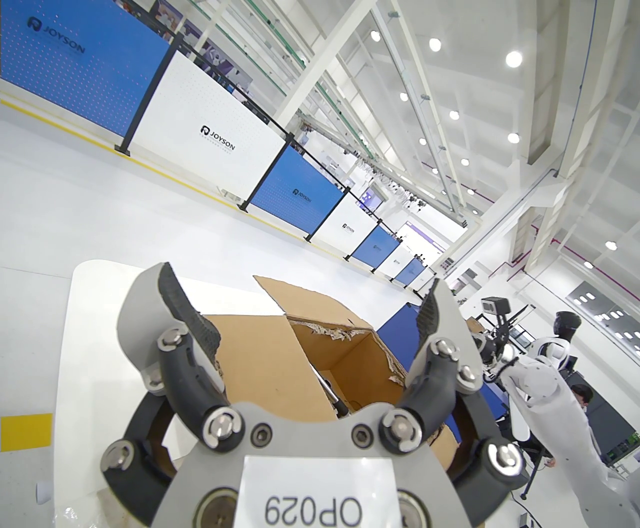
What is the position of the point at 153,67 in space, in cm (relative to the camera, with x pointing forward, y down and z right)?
(190.1, -172.3, -134.8)

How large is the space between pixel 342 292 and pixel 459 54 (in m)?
5.992

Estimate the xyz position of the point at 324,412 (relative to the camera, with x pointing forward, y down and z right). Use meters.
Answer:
(0.254, 0.153, 0.015)

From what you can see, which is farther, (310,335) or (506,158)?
(506,158)

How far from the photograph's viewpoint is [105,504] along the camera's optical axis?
189 mm

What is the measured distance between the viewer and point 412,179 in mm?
8631

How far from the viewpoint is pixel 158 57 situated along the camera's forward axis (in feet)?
6.147

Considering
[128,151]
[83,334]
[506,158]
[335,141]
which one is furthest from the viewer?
[335,141]

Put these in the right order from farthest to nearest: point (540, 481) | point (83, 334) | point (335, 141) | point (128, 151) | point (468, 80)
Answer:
point (335, 141) → point (468, 80) → point (540, 481) → point (128, 151) → point (83, 334)

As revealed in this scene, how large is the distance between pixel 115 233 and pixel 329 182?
292.1 centimetres

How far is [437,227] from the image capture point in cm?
866.0

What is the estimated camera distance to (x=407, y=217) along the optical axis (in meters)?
8.874

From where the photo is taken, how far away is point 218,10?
590.6 cm

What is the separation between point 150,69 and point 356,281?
12.584 feet

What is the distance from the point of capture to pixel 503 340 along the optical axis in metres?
0.516

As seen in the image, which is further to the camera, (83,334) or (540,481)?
(540,481)

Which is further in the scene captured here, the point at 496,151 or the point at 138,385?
the point at 496,151

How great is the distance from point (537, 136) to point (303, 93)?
248.84 inches

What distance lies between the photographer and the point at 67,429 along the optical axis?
215mm

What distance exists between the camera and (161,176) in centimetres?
232.1

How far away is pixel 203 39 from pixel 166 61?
658.6 centimetres

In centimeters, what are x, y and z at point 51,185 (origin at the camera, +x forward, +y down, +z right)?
(125.8, -48.6, -149.1)

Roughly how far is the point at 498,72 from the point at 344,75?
13.843 ft
